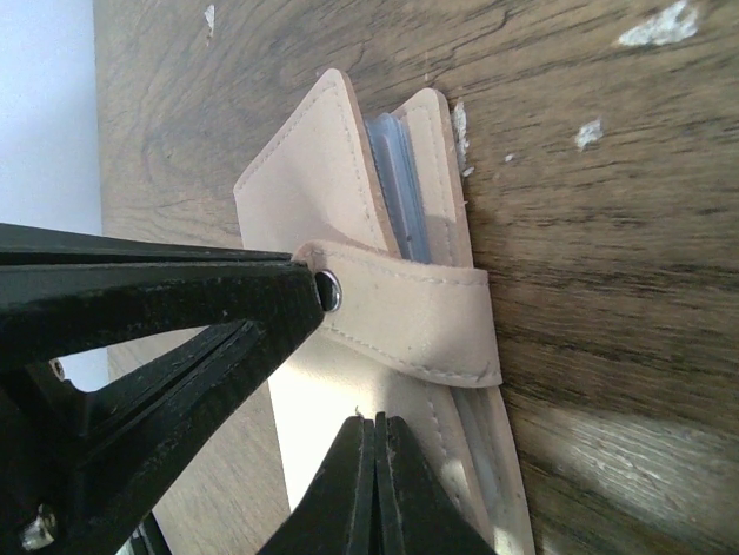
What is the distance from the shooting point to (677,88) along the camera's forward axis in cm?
6.4

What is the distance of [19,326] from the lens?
0.213 feet

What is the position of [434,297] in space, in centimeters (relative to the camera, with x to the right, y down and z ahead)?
(1.2, 0.4, 8.2)

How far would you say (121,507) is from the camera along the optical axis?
8.5 centimetres

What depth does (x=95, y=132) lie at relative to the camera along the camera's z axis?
1.736ft

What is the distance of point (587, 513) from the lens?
0.077 meters

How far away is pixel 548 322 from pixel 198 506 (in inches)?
10.06

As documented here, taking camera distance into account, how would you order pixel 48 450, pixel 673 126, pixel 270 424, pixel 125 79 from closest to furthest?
pixel 673 126
pixel 48 450
pixel 270 424
pixel 125 79

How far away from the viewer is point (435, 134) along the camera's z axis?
0.094 m

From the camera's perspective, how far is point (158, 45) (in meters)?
0.276

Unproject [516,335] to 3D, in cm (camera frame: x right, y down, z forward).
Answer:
(2.8, 1.1, 8.7)

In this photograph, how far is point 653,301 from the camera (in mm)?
68

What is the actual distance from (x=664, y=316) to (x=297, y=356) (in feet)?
0.292

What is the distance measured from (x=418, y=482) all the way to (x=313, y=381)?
2.33 inches

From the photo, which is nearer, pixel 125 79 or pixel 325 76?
pixel 325 76

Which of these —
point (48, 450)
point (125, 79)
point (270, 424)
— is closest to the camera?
point (48, 450)

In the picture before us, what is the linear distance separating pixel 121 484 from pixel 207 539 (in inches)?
7.91

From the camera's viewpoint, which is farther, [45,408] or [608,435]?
[45,408]

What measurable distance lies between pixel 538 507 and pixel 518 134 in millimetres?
69

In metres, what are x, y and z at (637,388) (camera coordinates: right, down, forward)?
(0.041, 0.017, 0.070)

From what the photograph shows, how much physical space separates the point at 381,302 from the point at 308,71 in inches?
3.42

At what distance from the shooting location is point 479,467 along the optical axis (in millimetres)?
86

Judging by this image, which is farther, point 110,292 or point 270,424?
point 270,424
